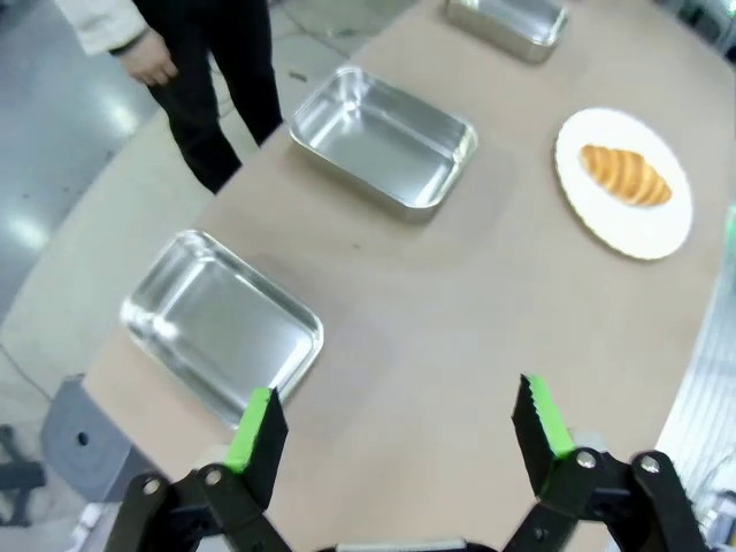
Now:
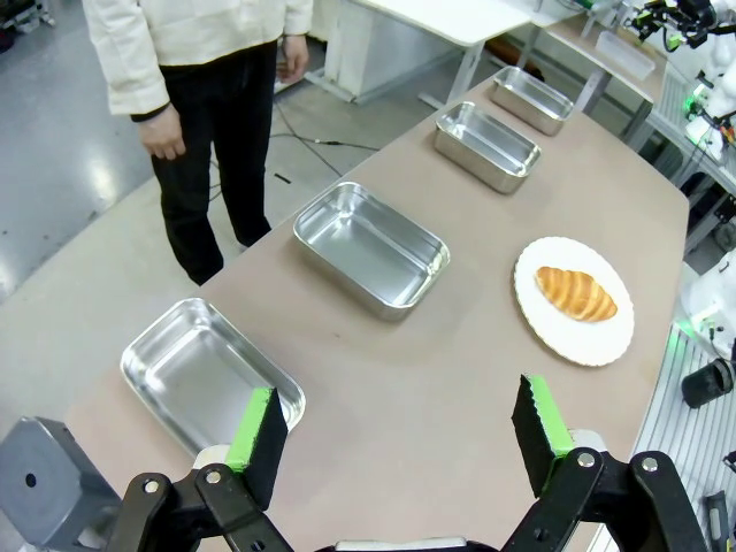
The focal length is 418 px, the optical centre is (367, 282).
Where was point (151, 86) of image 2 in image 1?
[122, 17]
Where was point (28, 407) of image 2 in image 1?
[77, 360]
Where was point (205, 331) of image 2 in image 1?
[211, 263]
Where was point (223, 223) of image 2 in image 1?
[241, 134]
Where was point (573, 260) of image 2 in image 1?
[619, 136]
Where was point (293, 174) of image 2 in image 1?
[308, 71]
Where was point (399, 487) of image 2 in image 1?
[440, 411]
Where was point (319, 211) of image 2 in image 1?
[320, 106]
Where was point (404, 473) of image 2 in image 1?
[445, 395]
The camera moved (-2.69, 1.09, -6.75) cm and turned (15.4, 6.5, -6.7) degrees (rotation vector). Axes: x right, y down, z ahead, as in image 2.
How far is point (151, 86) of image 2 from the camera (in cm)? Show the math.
In image 1: (122, 17)
Lens distortion: too large to triangulate
Estimated depth: about 60.8 cm
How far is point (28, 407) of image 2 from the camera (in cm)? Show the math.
In image 1: (77, 360)
Lens distortion: too large to triangulate
Estimated depth: about 113.7 cm
